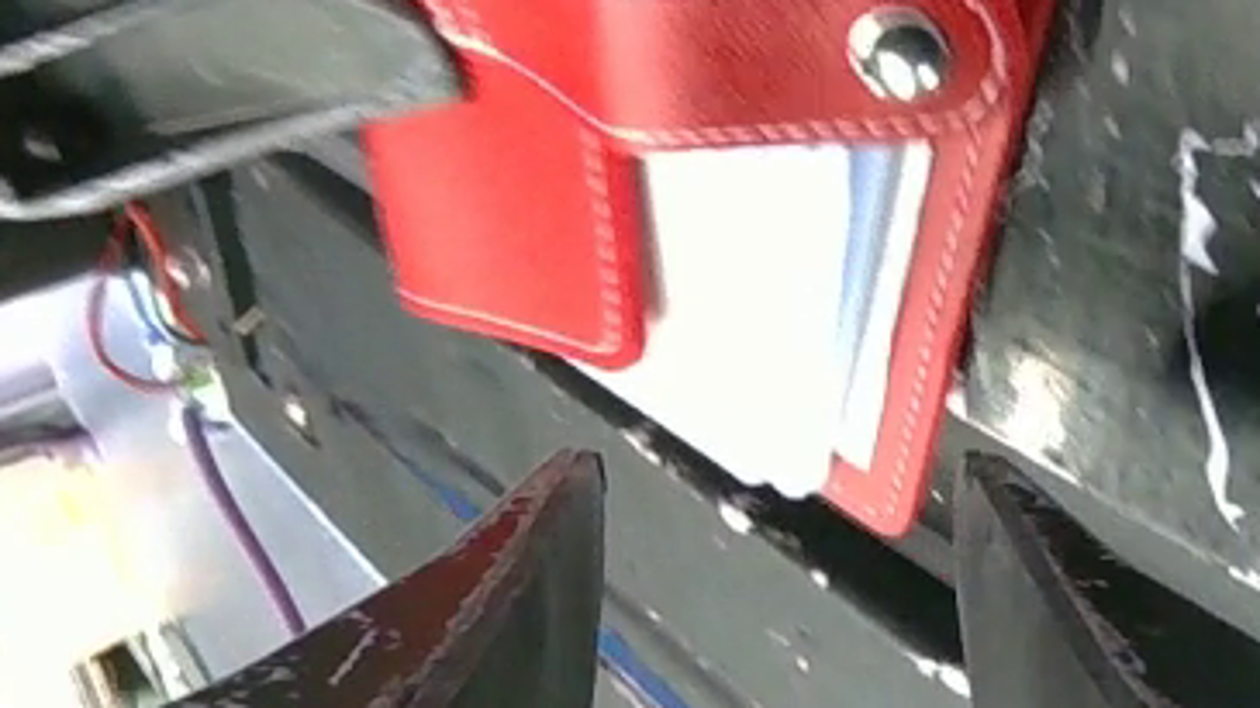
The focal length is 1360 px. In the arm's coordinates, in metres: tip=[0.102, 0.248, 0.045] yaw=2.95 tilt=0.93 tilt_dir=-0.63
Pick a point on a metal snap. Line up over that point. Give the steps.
Metal snap: at (899, 53)
Where the gripper would land: (970, 394)
Offset right in the picture: about -0.001 m
Offset up in the picture: about 0.046 m
Picture right, in the arm's axes = (cos(yaw), sin(yaw)) = (cos(2.95), sin(2.95)) = (-0.982, 0.190)
Picture up, in the arm's axes = (-sin(yaw), cos(yaw)) = (-0.190, -0.982)
Move = offset right * picture right + offset up * picture up = -0.001 * (-0.982, 0.190) + 0.046 * (-0.190, -0.982) = (-0.008, -0.045) m
Target = tip + move = (0.102, 0.248) + (-0.008, -0.045) = (0.094, 0.203) m
Distance to move = sqrt((-0.008)^2 + (-0.045)^2) = 0.046 m
Lined up before the move (within 0.02 m)? 0.046 >= 0.02, so no
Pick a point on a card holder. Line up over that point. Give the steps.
Card holder: at (605, 63)
Where the gripper would land: (970, 394)
Offset right in the picture: about -0.028 m
Offset up in the picture: about 0.041 m
Picture right, in the arm's axes = (cos(yaw), sin(yaw)) = (cos(2.95), sin(2.95)) = (-0.982, 0.190)
Picture up, in the arm's axes = (-sin(yaw), cos(yaw)) = (-0.190, -0.982)
Move = offset right * picture right + offset up * picture up = -0.028 * (-0.982, 0.190) + 0.041 * (-0.190, -0.982) = (0.020, -0.046) m
Target = tip + move = (0.102, 0.248) + (0.020, -0.046) = (0.122, 0.202) m
Distance to move = sqrt(0.020^2 + (-0.046)^2) = 0.050 m
Lined up before the move (within 0.02 m)? 0.050 >= 0.02, so no
